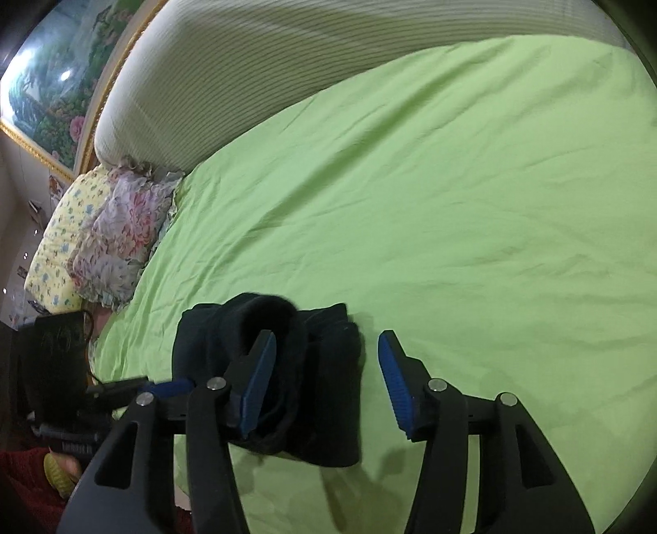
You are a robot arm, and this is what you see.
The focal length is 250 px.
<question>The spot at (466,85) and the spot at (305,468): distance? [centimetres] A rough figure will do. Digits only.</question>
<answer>47</answer>
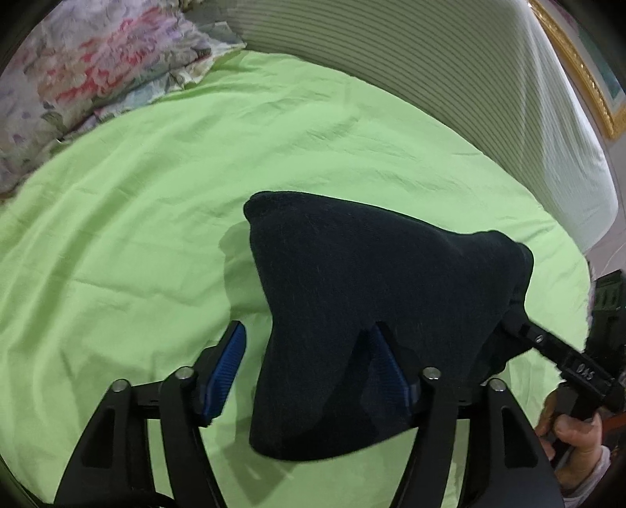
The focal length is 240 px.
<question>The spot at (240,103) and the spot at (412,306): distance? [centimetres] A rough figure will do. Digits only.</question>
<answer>27</answer>
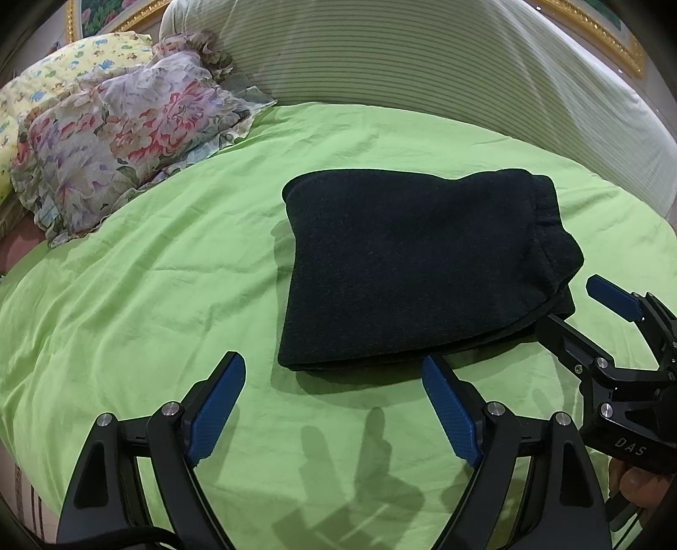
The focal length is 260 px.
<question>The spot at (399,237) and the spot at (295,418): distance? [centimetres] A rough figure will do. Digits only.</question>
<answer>14</answer>
